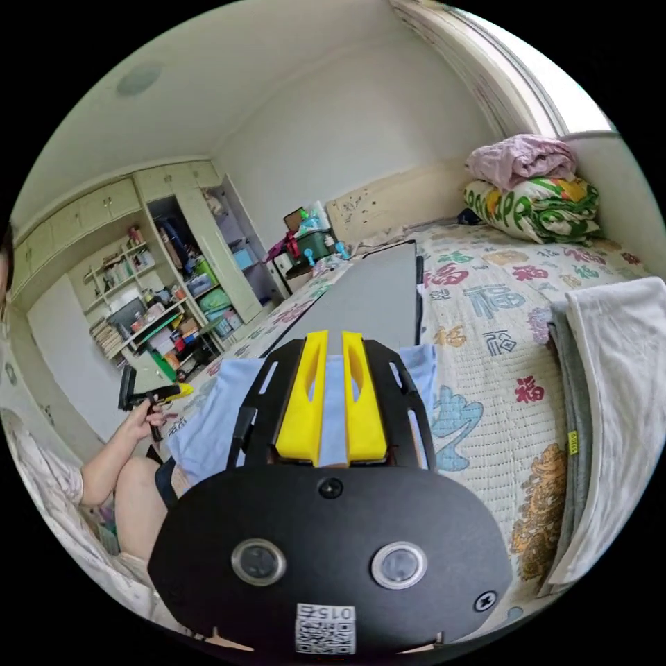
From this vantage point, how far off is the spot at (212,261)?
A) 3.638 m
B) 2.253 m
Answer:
A
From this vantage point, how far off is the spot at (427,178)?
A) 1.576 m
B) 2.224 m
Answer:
B
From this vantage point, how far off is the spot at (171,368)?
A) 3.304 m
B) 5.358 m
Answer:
A
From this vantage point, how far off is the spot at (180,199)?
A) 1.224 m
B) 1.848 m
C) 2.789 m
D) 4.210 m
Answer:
C
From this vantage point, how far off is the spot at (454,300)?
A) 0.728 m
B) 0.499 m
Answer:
A
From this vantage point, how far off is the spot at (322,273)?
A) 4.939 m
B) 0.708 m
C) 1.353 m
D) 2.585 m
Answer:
D
